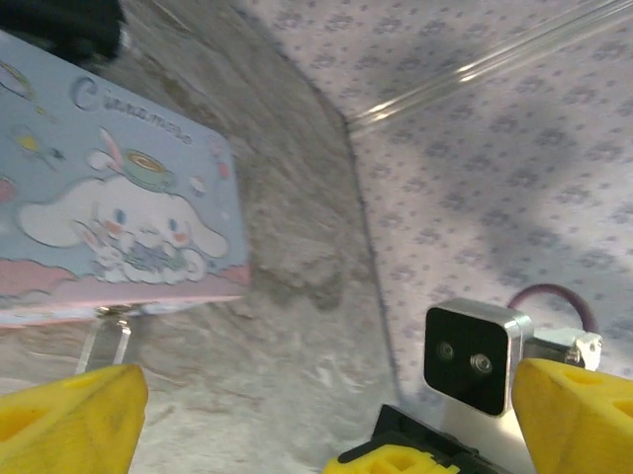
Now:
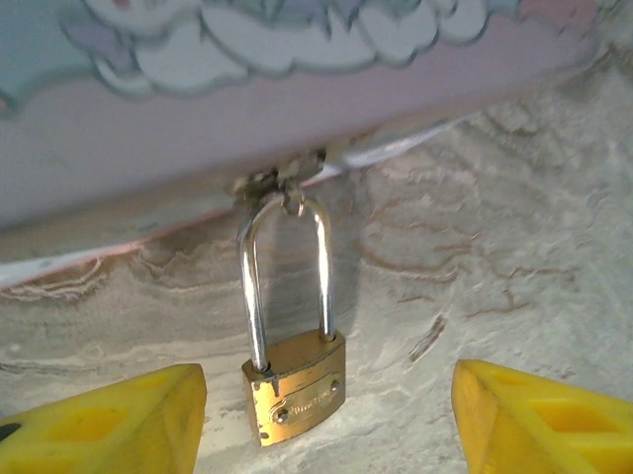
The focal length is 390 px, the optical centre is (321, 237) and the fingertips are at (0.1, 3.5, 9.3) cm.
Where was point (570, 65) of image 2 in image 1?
[234, 294]
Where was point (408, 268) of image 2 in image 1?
[161, 372]
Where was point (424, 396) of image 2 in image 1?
[151, 448]
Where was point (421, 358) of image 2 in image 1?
[155, 426]
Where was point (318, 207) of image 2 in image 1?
[129, 324]
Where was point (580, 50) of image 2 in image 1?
[240, 290]
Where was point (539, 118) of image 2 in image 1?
[257, 311]
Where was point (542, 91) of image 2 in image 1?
[260, 297]
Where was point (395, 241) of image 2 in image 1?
[158, 356]
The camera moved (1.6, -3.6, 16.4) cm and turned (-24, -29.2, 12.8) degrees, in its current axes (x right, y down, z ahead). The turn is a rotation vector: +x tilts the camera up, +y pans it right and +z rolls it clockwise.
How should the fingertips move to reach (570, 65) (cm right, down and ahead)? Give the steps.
Same point in image 1: (234, 294)
Lens distortion: small
Corrected for the turn = (234, 294) rotated by (24, 29.2, -12.8) degrees = (435, 120)
Disparity in x = 435 − 570 = -135 px
Pixels from centre = 435 − 321 = 114 px
Depth = (focal length × move right − pixels from centre × move ahead) / disparity = (390 × 1.6 − 114 × 16.4) / (-135) = (624 − 1869.6) / (-135) = -1245.6 / (-135) = 9.2 cm
Right of the camera = (x − centre x) × depth / focal length = (570 − 321) × 9.2 / 390 = 5.9 cm
Down from the camera = (y − centre y) × depth / focal length = (65 − 237) × 9.2 / 390 = -4.1 cm
Offset = (right, down, depth) − fingertips = (5.9, -4.1, 9.2) − (0.1, 3.5, 9.3) = (5.8, -7.6, -0.1) cm
Would the fingertips close on that exact spot? no
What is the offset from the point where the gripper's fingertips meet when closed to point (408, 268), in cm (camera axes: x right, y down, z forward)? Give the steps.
Same point in image 1: (161, 372)
Lens distortion: small
Corrected for the turn = (161, 372) rotated by (24, 29.2, -12.8) degrees = (385, 206)
Disparity in y = 206 − 268 = -62 px
Pixels from centre = 206 − 237 = -31 px
Depth = (focal length × move down − pixels from centre × move ahead) / disparity = (390 × (-3.6) − (-31) × 16.4) / (-62) = (-1404 − (-508.4)) / (-62) = -895.6 / (-62) = 14.4 cm
Right of the camera = (x − centre x) × depth / focal length = (408 − 321) × 14.4 / 390 = 3.2 cm
Down from the camera = (y − centre y) × depth / focal length = (268 − 237) × 14.4 / 390 = 1.1 cm
Offset = (right, down, depth) − fingertips = (3.2, 1.1, 14.4) − (0.1, 3.5, 9.3) = (3.1, -2.4, 5.1) cm
Would the fingertips close on that exact spot? no
